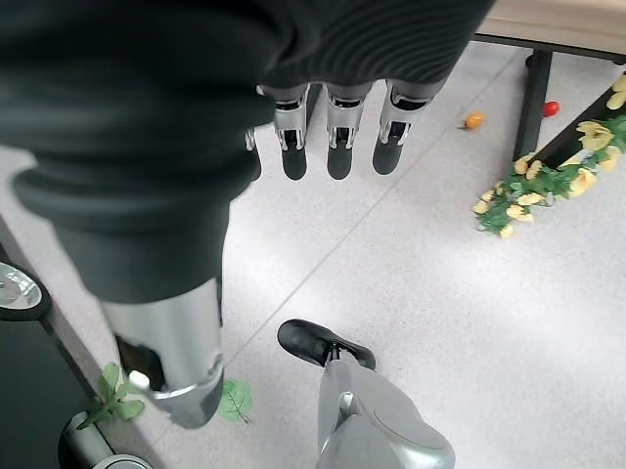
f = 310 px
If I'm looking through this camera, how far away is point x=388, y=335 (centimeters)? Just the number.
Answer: 58.1
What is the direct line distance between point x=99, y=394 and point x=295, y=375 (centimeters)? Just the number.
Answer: 40.7
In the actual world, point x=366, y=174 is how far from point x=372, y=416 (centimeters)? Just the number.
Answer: 50.0
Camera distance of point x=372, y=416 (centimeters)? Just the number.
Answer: 27.8
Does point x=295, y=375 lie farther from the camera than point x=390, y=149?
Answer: yep
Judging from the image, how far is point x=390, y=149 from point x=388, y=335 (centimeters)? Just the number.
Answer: 48.2
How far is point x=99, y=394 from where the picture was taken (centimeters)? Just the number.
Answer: 63.0
